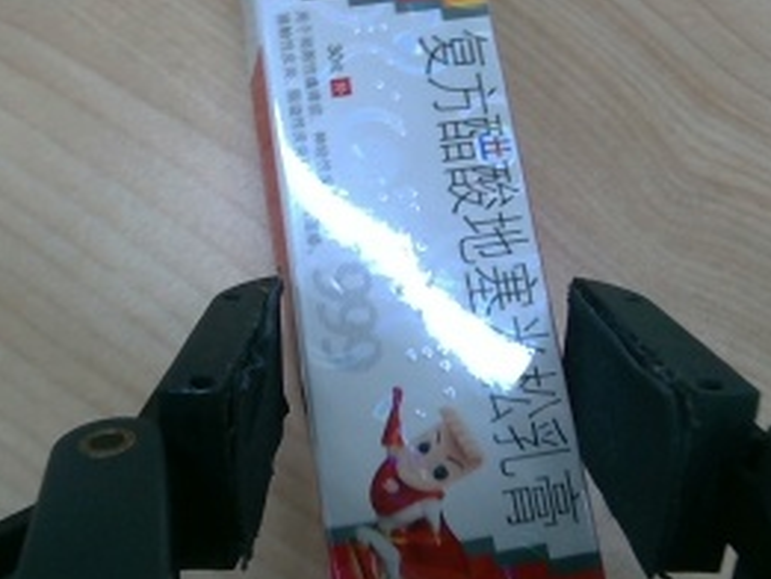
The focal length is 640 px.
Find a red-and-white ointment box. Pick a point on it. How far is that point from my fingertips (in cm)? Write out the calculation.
Where the fingertips would meet: pixel (418, 335), depth ≈ 11.2 cm
Red-and-white ointment box: pixel (444, 444), depth ≈ 8.6 cm
Forward = object depth - fingertip depth = 8.6 - 11.2 = -2.6 cm
Right of the fingertips ≈ 0.1 cm
Down from the fingertips ≈ 1.3 cm
Total distance = √(forward² + right² + down²) = √((-2.6)² + 0.1² + 1.3²) = 2.9 cm
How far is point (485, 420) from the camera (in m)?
0.09
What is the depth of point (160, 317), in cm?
12.1
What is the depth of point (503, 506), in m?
0.09
